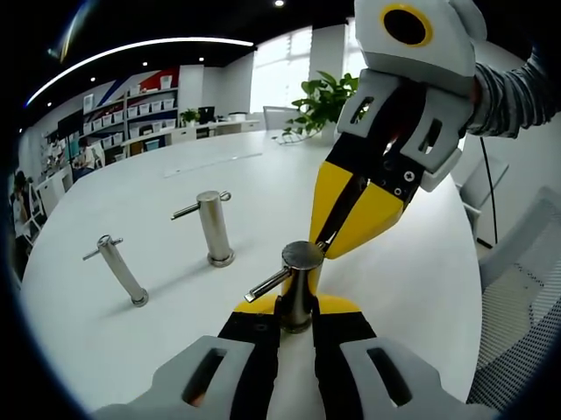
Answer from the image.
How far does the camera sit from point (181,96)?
It's roughly 139.8 in from the lens.
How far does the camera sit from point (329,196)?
It's roughly 3.9 in from the lens.
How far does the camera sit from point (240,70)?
It's roughly 142.6 in from the lens.
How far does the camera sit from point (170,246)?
It's roughly 6.6 in from the lens.
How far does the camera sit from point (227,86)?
It's roughly 163.0 in from the lens.
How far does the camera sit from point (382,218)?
It's roughly 3.2 in from the lens.
